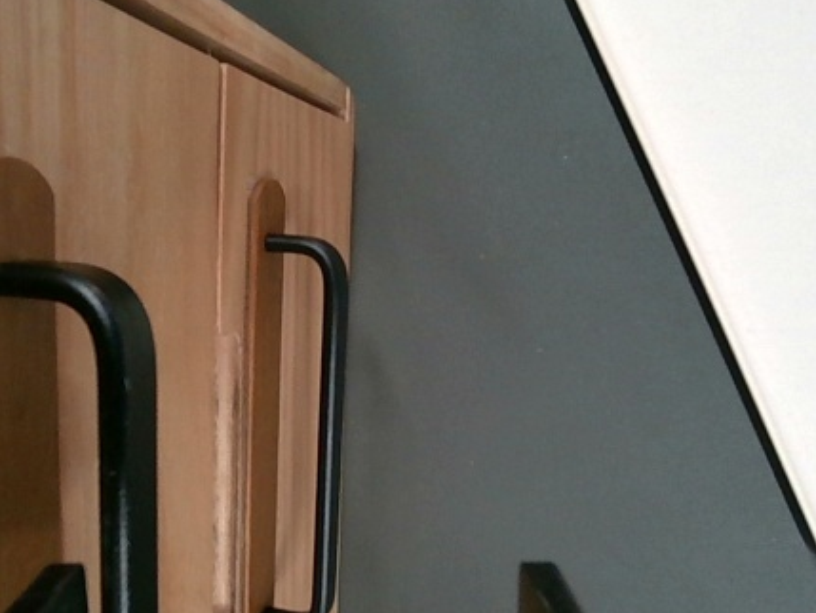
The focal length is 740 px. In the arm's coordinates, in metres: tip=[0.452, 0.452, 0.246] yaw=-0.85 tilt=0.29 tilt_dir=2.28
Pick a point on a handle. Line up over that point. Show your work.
Handle: at (94, 294)
Where the gripper would land: (465, 361)
Error right in the image ≈ -0.035 m
Error up in the image ≈ 0.061 m
Image right, in the arm's axes = (cos(yaw), sin(yaw)) = (cos(-0.85), sin(-0.85)) = (0.660, -0.751)
Image up, in the arm's axes = (-sin(yaw), cos(yaw)) = (0.751, 0.660)
Move = error right · image right + error up · image up = -0.035 · (0.660, -0.751) + 0.061 · (0.751, 0.660) = (0.023, 0.067) m
New position = tip + move = (0.452, 0.452) + (0.023, 0.067) = (0.475, 0.519) m
Distance to move = √(0.023² + 0.067²) = 0.071 m
Lined up already (within 0.02 m)? 0.071 ≥ 0.02, so no
